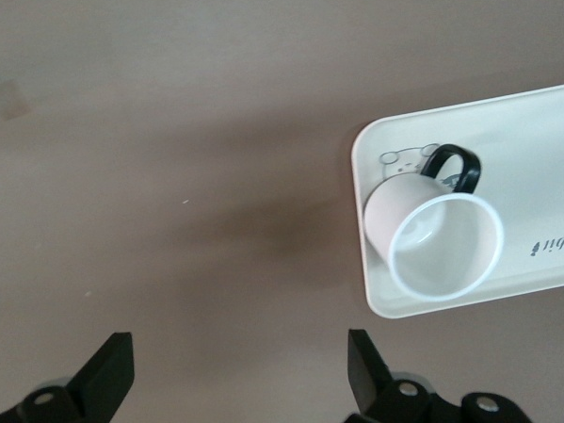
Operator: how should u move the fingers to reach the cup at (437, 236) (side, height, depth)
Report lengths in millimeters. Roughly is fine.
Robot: 188 mm right, 6 mm up, 214 mm forward
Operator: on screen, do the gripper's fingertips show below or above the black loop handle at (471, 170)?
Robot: below
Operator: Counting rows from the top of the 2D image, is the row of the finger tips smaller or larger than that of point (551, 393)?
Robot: smaller
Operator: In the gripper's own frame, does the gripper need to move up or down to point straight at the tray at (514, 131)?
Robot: up
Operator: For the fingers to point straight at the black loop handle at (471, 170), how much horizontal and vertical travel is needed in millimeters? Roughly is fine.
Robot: 173 mm right, 75 mm up
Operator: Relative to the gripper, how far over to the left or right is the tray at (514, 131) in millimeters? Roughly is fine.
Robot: 253 mm right
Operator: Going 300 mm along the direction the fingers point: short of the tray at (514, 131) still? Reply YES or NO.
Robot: NO
